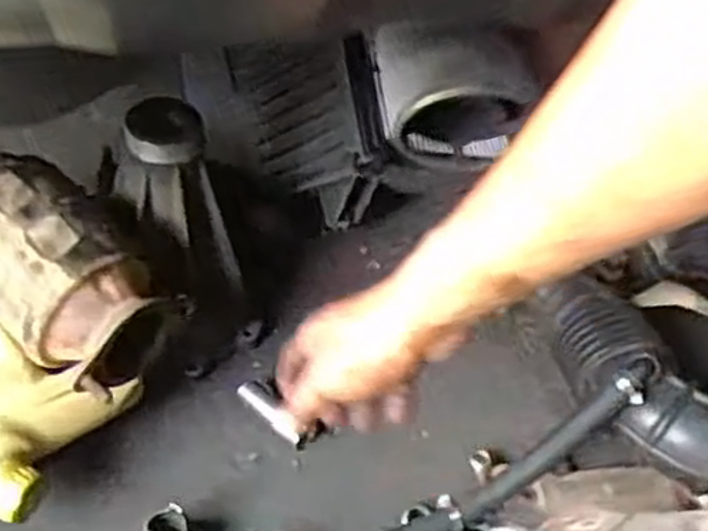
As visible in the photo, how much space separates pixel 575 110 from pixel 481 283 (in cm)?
10.3

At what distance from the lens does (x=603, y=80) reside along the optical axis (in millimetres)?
364

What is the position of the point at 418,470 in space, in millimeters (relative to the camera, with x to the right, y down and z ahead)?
(62, 195, 892)

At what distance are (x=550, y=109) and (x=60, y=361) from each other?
498mm

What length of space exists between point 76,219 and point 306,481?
32.0cm

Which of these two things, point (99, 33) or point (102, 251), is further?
point (102, 251)

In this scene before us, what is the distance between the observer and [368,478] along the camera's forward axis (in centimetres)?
87.8

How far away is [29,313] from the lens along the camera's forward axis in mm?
713

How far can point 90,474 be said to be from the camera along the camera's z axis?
0.80 metres

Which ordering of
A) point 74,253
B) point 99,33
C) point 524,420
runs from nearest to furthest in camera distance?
point 99,33 < point 74,253 < point 524,420

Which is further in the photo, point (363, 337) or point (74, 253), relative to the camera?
point (74, 253)

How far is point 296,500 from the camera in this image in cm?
85.1

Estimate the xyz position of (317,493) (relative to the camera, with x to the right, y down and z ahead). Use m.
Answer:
(-0.033, 0.209, 0.859)

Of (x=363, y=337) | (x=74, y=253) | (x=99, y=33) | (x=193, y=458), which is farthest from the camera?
(x=193, y=458)

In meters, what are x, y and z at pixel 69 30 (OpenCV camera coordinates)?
(-0.118, -0.097, 0.387)

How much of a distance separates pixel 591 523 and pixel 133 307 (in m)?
0.40

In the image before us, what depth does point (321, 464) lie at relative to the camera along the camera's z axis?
34.31 inches

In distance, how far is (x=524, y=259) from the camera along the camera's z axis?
428mm

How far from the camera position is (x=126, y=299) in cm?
73.3

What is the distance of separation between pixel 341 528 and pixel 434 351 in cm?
38.7

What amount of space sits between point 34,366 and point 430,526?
0.34 metres

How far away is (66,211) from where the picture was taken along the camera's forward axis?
28.77 inches

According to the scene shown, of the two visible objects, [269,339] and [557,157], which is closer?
[557,157]
